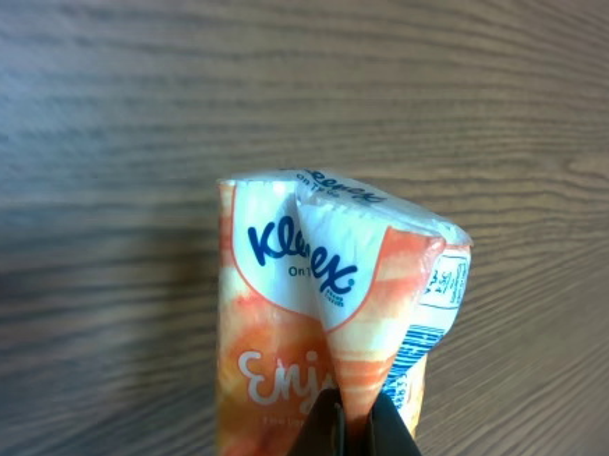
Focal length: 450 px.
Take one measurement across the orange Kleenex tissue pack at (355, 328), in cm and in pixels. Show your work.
True span ≈ 4.9 cm
Edge pixels: (218, 327), (447, 330)
Apparent span = √((447 − 218)² + (330 − 327)²) = 229 px
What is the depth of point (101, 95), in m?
0.142
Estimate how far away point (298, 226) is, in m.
0.092
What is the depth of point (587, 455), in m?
0.387
